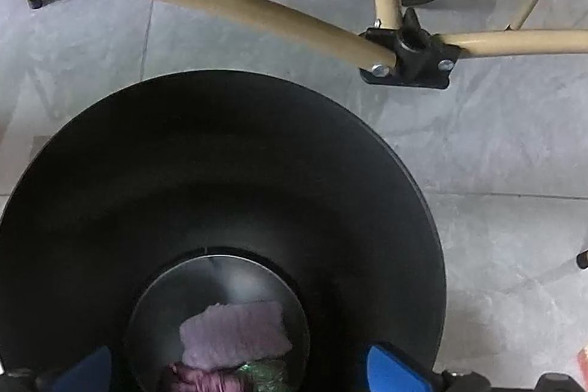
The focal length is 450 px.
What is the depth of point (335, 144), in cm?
24.8
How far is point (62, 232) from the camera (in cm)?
24.9
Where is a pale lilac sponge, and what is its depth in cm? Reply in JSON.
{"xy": [229, 334], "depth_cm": 41.0}
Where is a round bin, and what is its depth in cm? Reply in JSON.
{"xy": [249, 168], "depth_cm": 31.1}
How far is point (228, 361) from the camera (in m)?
0.398
